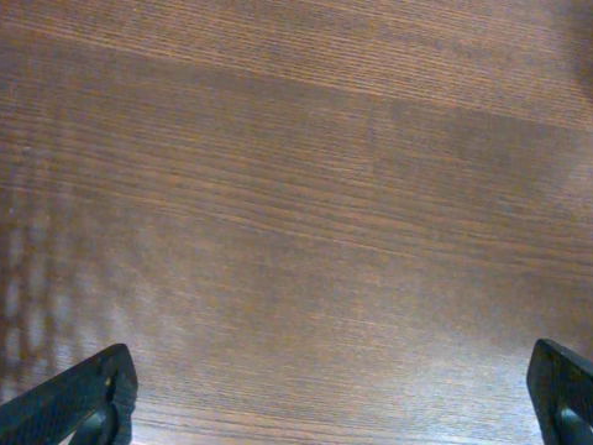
[request] At what distance from the camera does the spot at pixel <358, 84> appear, in cm? Number only.
[reply] 27
[request] From this vantage point, how far off is the spot at pixel <189, 158>, in cm? Number only.
[reply] 29
[request] I want to know how far the spot at pixel <431, 273> is from the camera. Give it in cm. Number only.
[reply] 28
[request] How far off is the spot at pixel <530, 335> from whoever took this picture, in cm? Number only.
[reply] 27
[request] Quick one: depth of the spot at pixel <57, 40>, in cm? Number only.
[reply] 29
[request] So how far away from us is the spot at pixel <225, 288> in this picture, in cm? Number only.
[reply] 30
[request] Can you tell how far the spot at pixel <521, 69> is from the camera, in cm? Number only.
[reply] 26
